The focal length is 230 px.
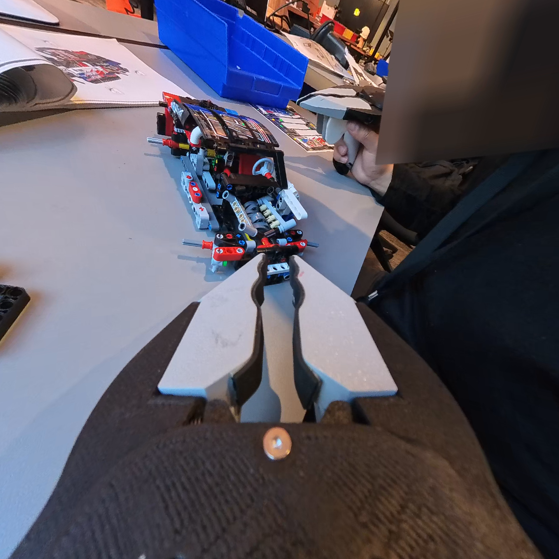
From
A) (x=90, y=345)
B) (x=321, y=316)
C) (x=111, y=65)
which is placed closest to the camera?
(x=321, y=316)

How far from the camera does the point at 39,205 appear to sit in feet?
0.577

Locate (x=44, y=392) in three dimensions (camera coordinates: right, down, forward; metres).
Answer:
(-0.115, 0.056, 0.116)

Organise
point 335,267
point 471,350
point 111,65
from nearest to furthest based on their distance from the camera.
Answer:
point 471,350 → point 335,267 → point 111,65

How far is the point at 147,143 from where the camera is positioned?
27.7 cm

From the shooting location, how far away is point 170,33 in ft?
1.626

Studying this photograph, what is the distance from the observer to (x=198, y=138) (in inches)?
8.53

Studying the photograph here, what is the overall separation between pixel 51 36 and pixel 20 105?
0.231 m

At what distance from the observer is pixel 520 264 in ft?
0.562

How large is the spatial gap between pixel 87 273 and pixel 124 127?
218 mm

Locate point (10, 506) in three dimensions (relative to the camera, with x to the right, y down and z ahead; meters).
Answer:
(-0.106, 0.089, 0.092)

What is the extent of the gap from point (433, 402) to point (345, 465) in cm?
3.1

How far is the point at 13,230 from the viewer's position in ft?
0.518

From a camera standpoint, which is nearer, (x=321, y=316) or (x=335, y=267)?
(x=321, y=316)

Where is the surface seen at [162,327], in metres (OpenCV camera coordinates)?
(-0.077, 0.032, 0.156)

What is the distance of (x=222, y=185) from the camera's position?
0.669 ft

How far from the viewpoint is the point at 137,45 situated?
460mm

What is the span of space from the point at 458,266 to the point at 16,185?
0.366 meters

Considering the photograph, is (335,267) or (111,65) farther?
(111,65)

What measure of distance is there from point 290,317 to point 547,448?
183mm

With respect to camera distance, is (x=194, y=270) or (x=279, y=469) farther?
(x=194, y=270)

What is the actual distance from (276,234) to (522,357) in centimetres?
19.8

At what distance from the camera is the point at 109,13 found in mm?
518
